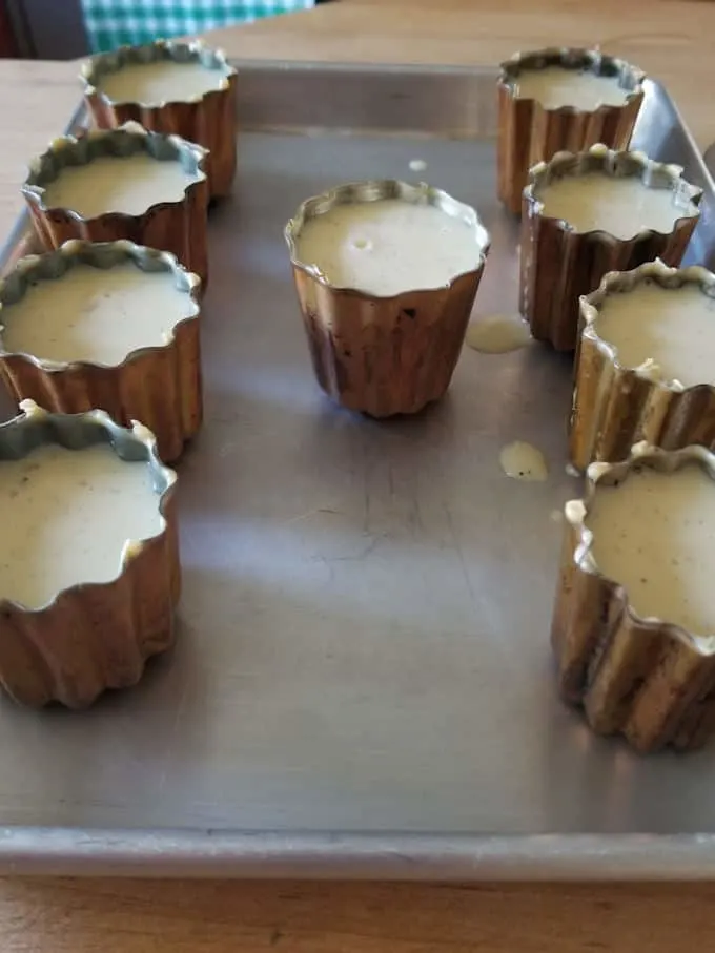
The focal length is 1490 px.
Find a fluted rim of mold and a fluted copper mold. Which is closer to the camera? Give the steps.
Fluted rim of mold: at (375, 195), depth ~ 43.7 cm
Fluted copper mold: at (384, 327), depth ~ 39.6 cm
Comparison: 39.6 < 43.7
Answer: fluted copper mold
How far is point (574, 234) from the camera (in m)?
0.417
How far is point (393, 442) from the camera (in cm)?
42.2
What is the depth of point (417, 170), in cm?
51.8
